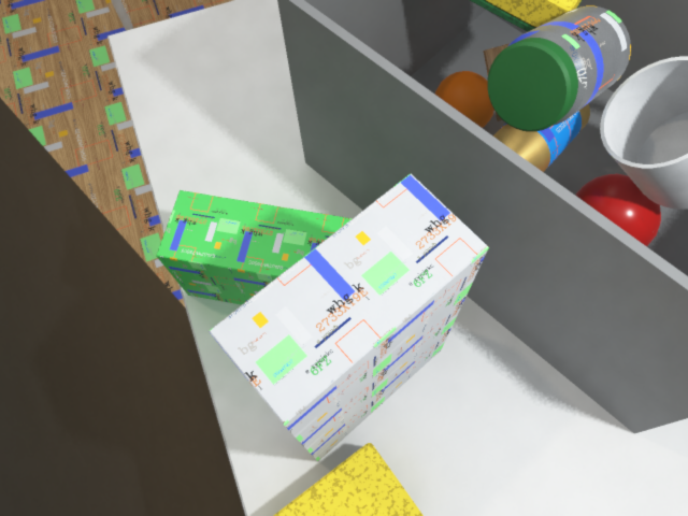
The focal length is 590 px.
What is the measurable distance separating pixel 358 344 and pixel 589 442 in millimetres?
300

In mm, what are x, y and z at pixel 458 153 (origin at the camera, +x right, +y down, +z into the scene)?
(76, -69, 387)

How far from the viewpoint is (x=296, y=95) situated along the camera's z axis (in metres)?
0.51

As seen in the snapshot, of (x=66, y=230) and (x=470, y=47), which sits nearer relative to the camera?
(x=470, y=47)

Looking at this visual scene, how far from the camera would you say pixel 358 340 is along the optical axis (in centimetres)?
30.3

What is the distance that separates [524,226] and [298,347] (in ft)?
0.60

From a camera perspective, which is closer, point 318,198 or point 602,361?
point 602,361

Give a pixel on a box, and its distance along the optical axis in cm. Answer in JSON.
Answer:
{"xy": [355, 315], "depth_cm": 30.9}

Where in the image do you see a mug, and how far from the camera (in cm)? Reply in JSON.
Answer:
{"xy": [682, 120], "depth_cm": 48.9}

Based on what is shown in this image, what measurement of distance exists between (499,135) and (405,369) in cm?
20.7

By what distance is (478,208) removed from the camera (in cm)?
41.8

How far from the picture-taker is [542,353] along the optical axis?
51.5 cm

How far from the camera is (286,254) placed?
47.0 cm

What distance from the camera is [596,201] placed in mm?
505

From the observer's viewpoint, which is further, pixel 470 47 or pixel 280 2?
pixel 470 47

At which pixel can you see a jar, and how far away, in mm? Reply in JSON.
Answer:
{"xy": [558, 68], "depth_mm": 350}

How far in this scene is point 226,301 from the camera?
1.812 feet

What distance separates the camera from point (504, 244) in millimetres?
428

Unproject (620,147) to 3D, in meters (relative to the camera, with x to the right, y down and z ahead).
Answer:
(0.230, -0.091, 0.479)

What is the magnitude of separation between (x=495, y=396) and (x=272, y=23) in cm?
48.5
